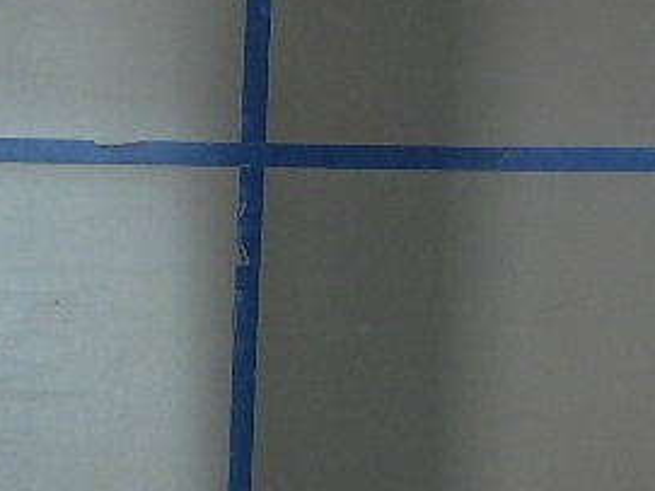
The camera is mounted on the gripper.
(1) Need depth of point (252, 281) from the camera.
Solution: ~46.5 centimeters
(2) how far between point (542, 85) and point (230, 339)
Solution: ~16.3 centimeters
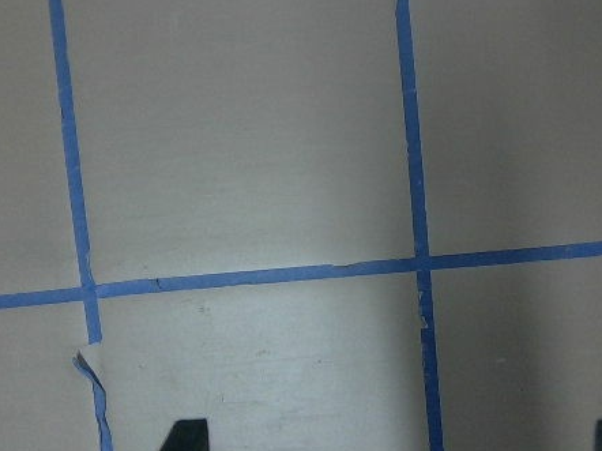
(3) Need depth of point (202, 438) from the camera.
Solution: ~14.2 centimeters
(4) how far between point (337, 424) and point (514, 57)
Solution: ~28.9 centimeters
